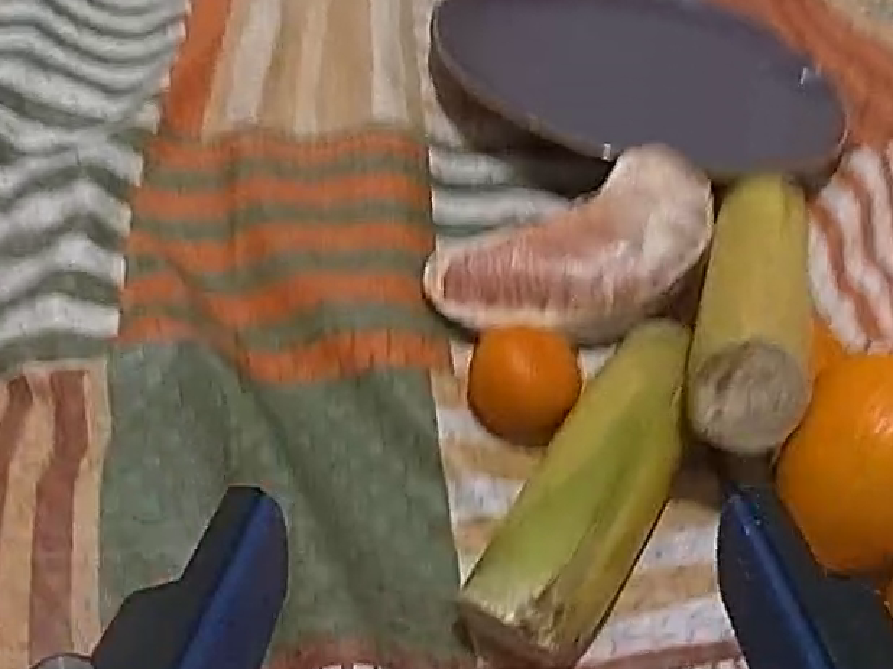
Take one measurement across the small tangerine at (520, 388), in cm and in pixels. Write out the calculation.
Real size ~ 3.5 cm
Edges: (505, 441), (539, 329)
Apparent size = sqrt((539 - 505)**2 + (441 - 329)**2) = 117 px
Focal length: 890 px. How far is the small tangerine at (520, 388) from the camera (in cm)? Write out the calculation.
Distance from the camera = focal length * real size / apparent size = 890 * 3.5 / 117 = 26.6 cm
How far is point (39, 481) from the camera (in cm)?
22.8
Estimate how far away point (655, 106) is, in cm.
39.7
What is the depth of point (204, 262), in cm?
30.2
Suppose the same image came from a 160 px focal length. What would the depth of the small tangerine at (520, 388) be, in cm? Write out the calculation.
Distance from the camera = focal length * real size / apparent size = 160 * 3.5 / 117 = 4.8 cm
